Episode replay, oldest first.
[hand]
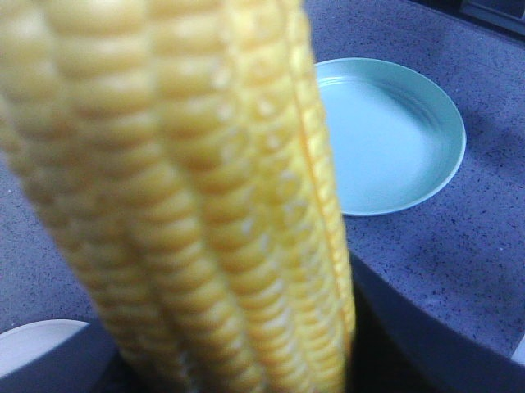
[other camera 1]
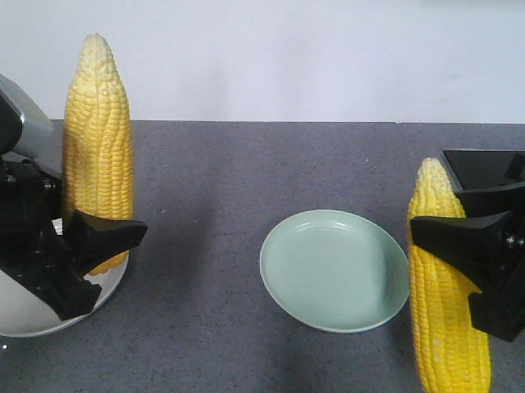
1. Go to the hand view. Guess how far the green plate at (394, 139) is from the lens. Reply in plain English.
Close to 39.1 centimetres.
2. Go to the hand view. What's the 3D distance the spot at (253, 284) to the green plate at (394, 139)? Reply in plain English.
~35.7 centimetres
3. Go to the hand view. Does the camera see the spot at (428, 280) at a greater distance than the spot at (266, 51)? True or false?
true
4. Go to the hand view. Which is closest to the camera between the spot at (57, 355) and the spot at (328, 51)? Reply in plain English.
Pretty sure it's the spot at (57, 355).
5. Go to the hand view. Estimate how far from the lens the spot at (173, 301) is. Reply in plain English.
Approximately 6.4 centimetres.
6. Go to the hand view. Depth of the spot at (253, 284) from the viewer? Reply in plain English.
Maybe 6.6 centimetres.
